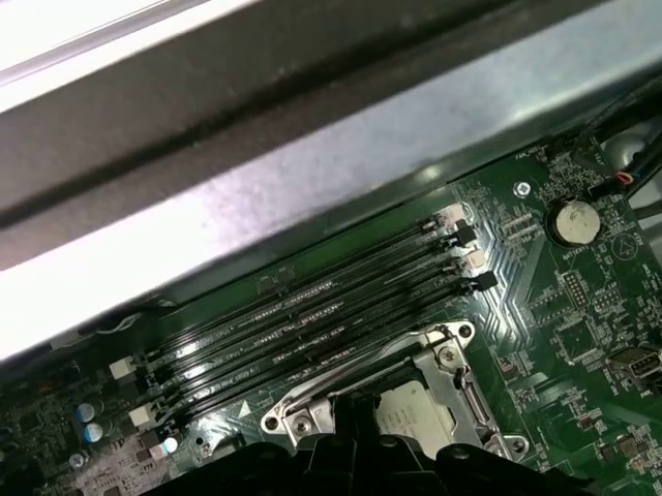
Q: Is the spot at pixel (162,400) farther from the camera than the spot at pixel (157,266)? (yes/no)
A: Yes.
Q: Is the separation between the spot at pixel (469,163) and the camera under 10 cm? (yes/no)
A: No.
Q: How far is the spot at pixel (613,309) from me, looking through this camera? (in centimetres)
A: 18.7
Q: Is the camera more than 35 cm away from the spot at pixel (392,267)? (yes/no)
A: No.
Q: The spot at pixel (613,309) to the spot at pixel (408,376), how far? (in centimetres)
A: 10.1
